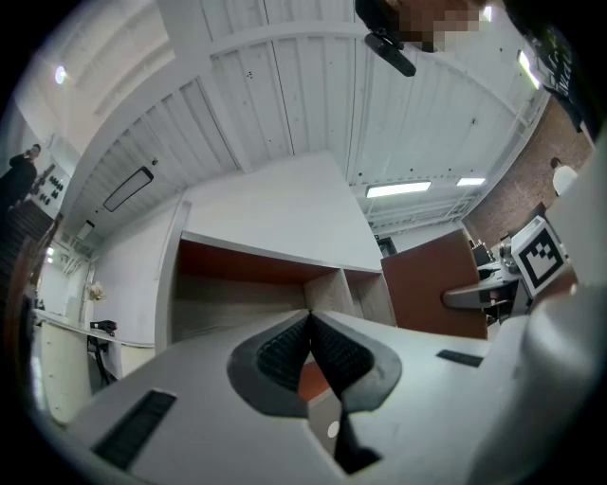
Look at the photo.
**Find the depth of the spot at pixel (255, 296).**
28.7 centimeters

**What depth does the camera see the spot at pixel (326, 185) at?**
126.0 centimeters

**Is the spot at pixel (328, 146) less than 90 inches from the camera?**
yes

